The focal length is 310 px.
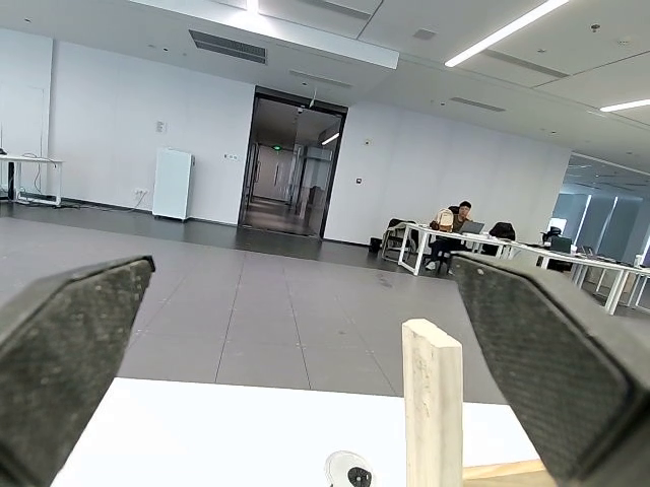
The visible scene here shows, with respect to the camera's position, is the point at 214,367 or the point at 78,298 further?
the point at 214,367

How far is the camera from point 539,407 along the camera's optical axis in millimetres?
61

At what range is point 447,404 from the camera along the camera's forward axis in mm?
183

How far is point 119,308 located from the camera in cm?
7.8

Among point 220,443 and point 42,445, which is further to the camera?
point 220,443

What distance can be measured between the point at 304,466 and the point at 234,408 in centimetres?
11.8

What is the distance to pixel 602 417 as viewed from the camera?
0.047 meters

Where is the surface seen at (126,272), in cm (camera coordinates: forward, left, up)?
(8.1, 5.0, -0.5)

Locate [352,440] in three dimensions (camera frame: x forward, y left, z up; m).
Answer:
(0.397, -0.046, -0.243)

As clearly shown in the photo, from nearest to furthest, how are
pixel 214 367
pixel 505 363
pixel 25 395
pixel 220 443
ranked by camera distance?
1. pixel 25 395
2. pixel 505 363
3. pixel 220 443
4. pixel 214 367

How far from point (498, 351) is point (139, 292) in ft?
0.314

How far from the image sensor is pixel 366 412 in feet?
1.477

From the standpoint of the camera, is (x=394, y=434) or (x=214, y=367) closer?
(x=394, y=434)

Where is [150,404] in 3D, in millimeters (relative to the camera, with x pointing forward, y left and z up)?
(388, 208, -191)

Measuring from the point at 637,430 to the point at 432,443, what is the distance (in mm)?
175

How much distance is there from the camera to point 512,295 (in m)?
0.067

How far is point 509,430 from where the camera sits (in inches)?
18.59

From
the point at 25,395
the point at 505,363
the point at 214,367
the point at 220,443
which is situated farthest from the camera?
the point at 214,367

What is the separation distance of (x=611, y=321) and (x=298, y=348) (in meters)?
2.084

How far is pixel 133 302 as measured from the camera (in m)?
0.085

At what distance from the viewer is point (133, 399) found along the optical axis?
1.284 ft

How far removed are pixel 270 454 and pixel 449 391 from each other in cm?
26.3

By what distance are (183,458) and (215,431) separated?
4.6 cm
